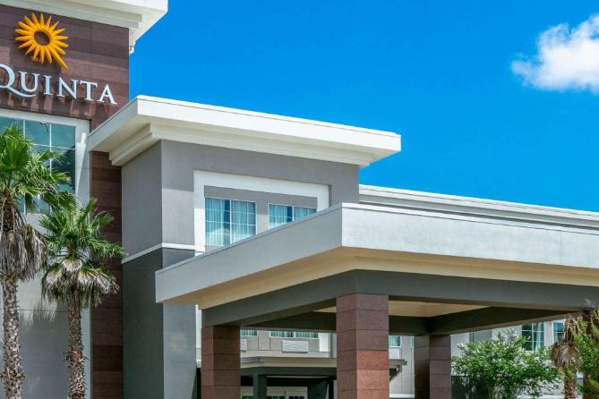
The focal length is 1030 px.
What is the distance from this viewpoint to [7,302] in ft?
103

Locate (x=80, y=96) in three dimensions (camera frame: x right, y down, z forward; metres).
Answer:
(-7.95, -3.75, 37.53)

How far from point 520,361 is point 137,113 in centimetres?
2124

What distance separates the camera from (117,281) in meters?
36.6

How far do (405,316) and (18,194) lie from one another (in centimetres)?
1344

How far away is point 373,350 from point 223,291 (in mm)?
7012

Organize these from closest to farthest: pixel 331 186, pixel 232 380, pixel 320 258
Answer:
pixel 320 258, pixel 232 380, pixel 331 186

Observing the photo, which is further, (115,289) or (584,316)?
(115,289)

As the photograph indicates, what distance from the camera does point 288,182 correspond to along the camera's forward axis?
1444 inches

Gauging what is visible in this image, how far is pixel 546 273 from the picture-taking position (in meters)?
27.6

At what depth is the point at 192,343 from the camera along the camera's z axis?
3355cm

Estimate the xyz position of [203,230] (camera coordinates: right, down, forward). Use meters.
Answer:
(-3.25, 1.05, 35.02)

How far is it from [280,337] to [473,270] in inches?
499

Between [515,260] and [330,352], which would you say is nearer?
[515,260]

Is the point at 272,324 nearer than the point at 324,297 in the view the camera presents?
No

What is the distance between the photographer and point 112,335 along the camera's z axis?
120 feet

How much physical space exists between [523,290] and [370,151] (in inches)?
453

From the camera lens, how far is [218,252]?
29.4 metres

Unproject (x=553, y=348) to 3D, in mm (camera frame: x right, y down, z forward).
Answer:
(8983, 5267, 36303)

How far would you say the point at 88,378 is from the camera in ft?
118

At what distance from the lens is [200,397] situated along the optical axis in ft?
110

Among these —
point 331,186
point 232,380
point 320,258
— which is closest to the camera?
point 320,258

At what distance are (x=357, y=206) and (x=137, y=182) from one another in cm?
1378
